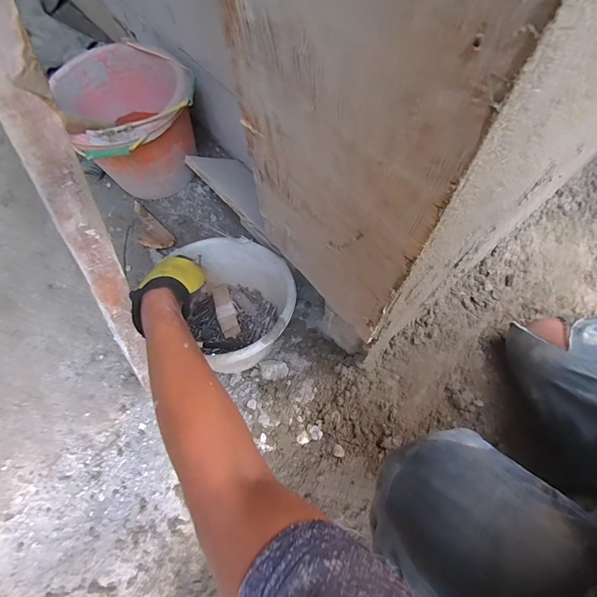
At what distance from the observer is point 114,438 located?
62.1 centimetres

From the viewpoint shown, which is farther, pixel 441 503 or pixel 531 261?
pixel 531 261

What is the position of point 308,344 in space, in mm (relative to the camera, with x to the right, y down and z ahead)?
(19, 88, 657)

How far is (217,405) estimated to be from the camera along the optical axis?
0.313 m

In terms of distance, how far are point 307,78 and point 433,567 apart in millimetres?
364

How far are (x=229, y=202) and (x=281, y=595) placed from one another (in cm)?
65.6

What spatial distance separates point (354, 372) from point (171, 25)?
2.607ft

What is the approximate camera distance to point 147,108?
0.828 metres

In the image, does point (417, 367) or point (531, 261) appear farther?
point (531, 261)

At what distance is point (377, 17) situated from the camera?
0.534 feet

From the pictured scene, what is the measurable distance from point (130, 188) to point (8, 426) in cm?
55.1

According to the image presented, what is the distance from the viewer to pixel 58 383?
2.196ft

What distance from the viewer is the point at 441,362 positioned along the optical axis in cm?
62.5

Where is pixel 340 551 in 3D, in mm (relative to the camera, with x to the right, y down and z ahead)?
(24, 145, 196)

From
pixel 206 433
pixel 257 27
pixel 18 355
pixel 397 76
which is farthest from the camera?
pixel 18 355

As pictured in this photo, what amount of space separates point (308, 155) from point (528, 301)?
2.123 feet

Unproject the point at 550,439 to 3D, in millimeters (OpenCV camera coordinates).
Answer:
(433, 242, 587)

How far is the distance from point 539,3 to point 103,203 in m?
0.933

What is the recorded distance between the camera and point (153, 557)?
52.5 cm

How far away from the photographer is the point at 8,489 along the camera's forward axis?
23.20 inches

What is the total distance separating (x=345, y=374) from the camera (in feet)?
2.015

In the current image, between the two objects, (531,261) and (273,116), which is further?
(531,261)

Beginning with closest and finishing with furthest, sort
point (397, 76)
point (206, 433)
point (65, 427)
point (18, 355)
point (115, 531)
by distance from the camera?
point (397, 76) → point (206, 433) → point (115, 531) → point (65, 427) → point (18, 355)
